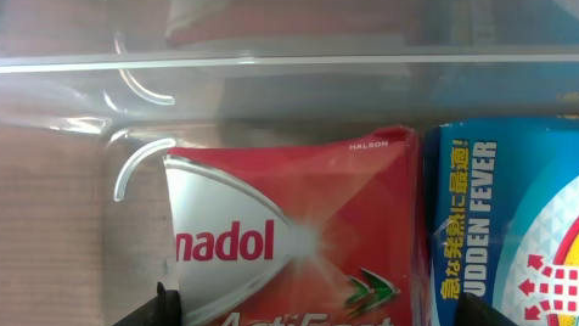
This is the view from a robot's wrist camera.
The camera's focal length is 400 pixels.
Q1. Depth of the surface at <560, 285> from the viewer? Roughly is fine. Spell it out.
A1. Ninety-nine millimetres.

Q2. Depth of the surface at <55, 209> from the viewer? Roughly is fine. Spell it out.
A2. One hundred fifty-four millimetres.

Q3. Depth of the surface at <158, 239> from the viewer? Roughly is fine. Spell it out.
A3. One hundred forty-eight millimetres.

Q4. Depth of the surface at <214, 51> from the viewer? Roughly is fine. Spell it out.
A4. One hundred forty-seven millimetres.

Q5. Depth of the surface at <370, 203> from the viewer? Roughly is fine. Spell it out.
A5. Eighty-six millimetres.

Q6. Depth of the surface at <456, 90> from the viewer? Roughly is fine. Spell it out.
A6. One hundred thirty-four millimetres.

